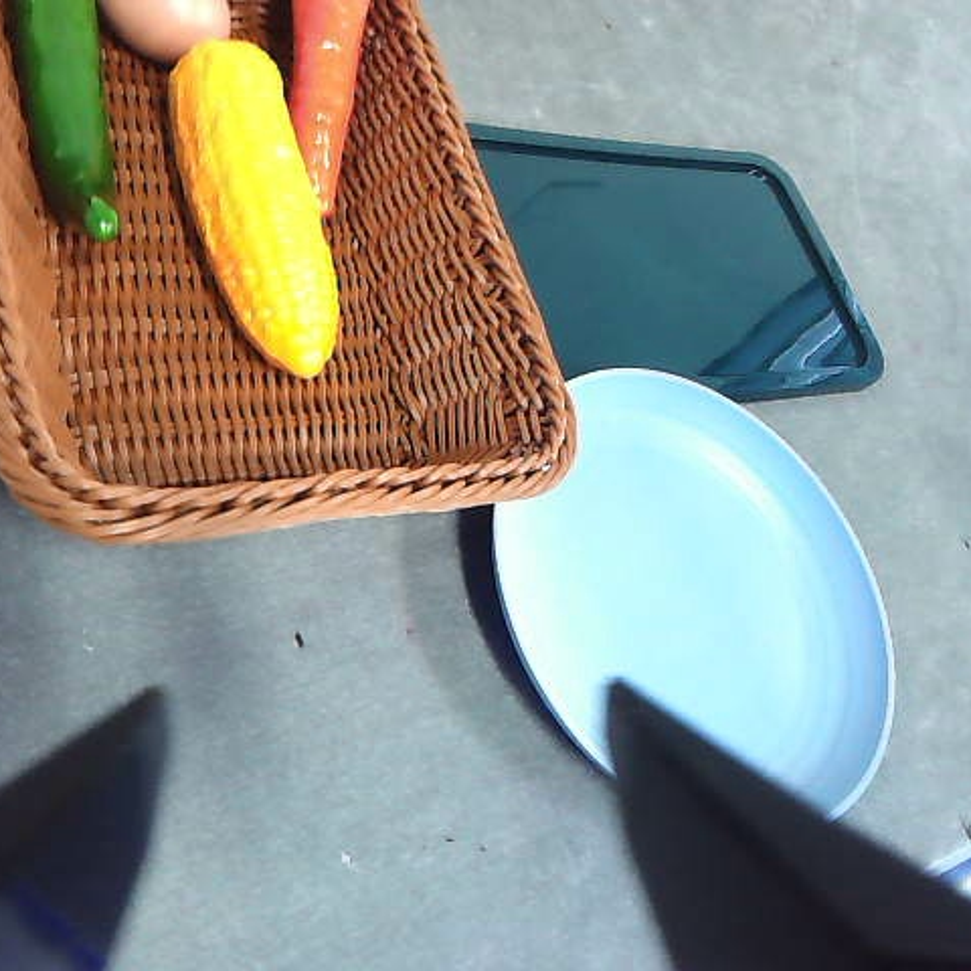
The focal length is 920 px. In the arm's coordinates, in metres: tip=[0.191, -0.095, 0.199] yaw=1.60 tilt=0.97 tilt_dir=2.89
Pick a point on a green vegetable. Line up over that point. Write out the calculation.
Green vegetable: pixel (61, 104)
Going straight down, the gripper lands at: (154, 901)
Offset right in the picture ≈ -0.076 m
Offset up in the picture ≈ 0.250 m
Picture right, in the arm's axes = (cos(yaw), sin(yaw)) = (cos(1.60), sin(1.60)) = (-0.029, 1.000)
Picture up, in the arm's axes = (-sin(yaw), cos(yaw)) = (-1.000, -0.029)
Move = offset right × picture right + offset up × picture up = -0.076 × (-0.029, 1.000) + 0.250 × (-1.000, -0.029) = (-0.248, -0.083) m
Target = tip + move = (0.191, -0.095) + (-0.248, -0.083) = (-0.057, -0.178) m
Length of the move = √((-0.248)² + (-0.083)²) = 0.262 m
Lined up to begin with (within 0.02 m)? 0.262 ≥ 0.02, so no
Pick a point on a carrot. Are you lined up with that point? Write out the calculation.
Carrot: pixel (324, 83)
Going straight down, the gripper lands at: (154, 901)
Offset right in the picture ≈ 0.018 m
Offset up in the picture ≈ 0.297 m
Picture right, in the arm's axes = (cos(yaw), sin(yaw)) = (cos(1.60), sin(1.60)) = (-0.029, 1.000)
Picture up, in the arm's axes = (-sin(yaw), cos(yaw)) = (-1.000, -0.029)
Move = offset right × picture right + offset up × picture up = 0.018 × (-0.029, 1.000) + 0.297 × (-1.000, -0.029) = (-0.298, 0.009) m
Target = tip + move = (0.191, -0.095) + (-0.298, 0.009) = (-0.107, -0.086) m
Length of the move = √((-0.298)² + 0.009²) = 0.298 m
Lined up (within 0.02 m)? 0.298 ≥ 0.02, so no
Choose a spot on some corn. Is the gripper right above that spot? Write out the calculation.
Corn: pixel (255, 203)
Going straight down, the gripper lands at: (154, 901)
Offset right in the picture ≈ -0.006 m, ignoring height (the point only appears right of the landing spot because of the viewpoint)
Offset up in the picture ≈ 0.216 m
Picture right, in the arm's axes = (cos(yaw), sin(yaw)) = (cos(1.60), sin(1.60)) = (-0.029, 1.000)
Picture up, in the arm's axes = (-sin(yaw), cos(yaw)) = (-1.000, -0.029)
Move = offset right × picture right + offset up × picture up = -0.006 × (-0.029, 1.000) + 0.216 × (-1.000, -0.029) = (-0.216, -0.012) m
Target = tip + move = (0.191, -0.095) + (-0.216, -0.012) = (-0.025, -0.107) m
Length of the move = √((-0.216)² + (-0.012)²) = 0.216 m
Lined up (within 0.02 m)? 0.216 ≥ 0.02, so no
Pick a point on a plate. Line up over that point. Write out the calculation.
Plate: pixel (698, 587)
Going straight down, the gripper lands at: (154, 901)
Offset right in the picture ≈ 0.219 m
Offset up in the picture ≈ 0.137 m
Picture right, in the arm's axes = (cos(yaw), sin(yaw)) = (cos(1.60), sin(1.60)) = (-0.029, 1.000)
Picture up, in the arm's axes = (-sin(yaw), cos(yaw)) = (-1.000, -0.029)
Move = offset right × picture right + offset up × picture up = 0.219 × (-0.029, 1.000) + 0.137 × (-1.000, -0.029) = (-0.143, 0.215) m
Target = tip + move = (0.191, -0.095) + (-0.143, 0.215) = (0.048, 0.120) m
Length of the move = √((-0.143)² + 0.215²) = 0.258 m
Lined up to begin with (within 0.02 m)? 0.258 ≥ 0.02, so no
